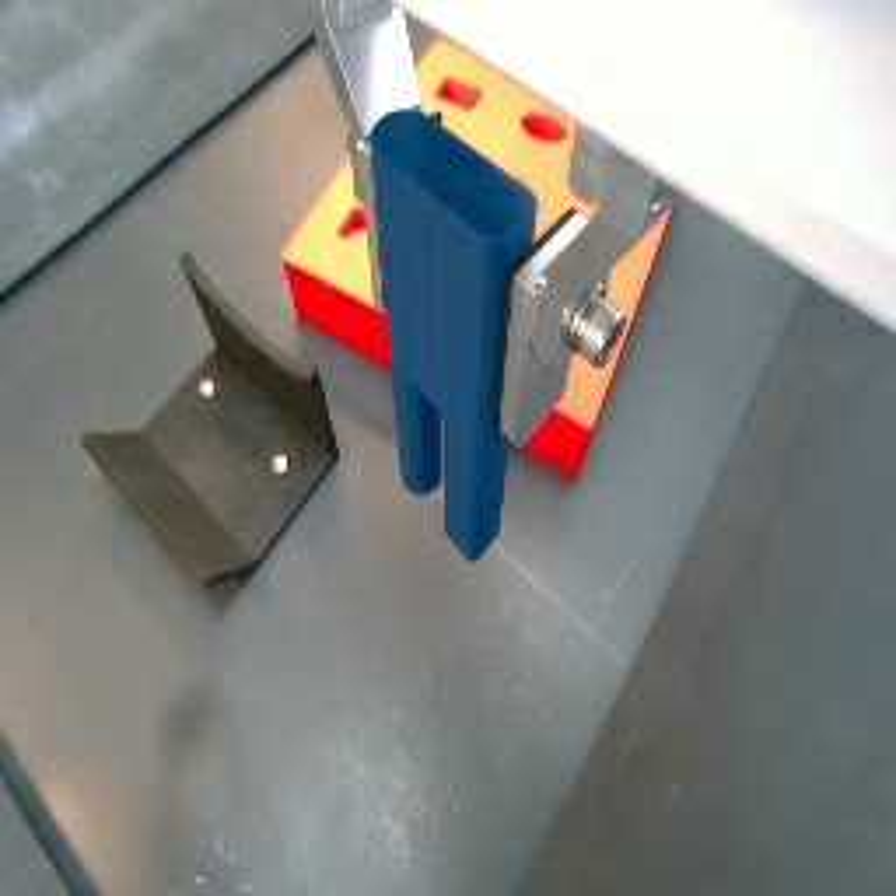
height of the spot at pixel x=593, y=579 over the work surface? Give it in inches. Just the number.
0.0
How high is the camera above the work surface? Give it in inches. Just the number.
12.7
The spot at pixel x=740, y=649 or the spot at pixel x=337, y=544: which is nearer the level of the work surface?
spot at pixel x=337, y=544
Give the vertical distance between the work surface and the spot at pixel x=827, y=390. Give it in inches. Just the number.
1.6
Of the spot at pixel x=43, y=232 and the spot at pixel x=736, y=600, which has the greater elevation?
spot at pixel x=736, y=600
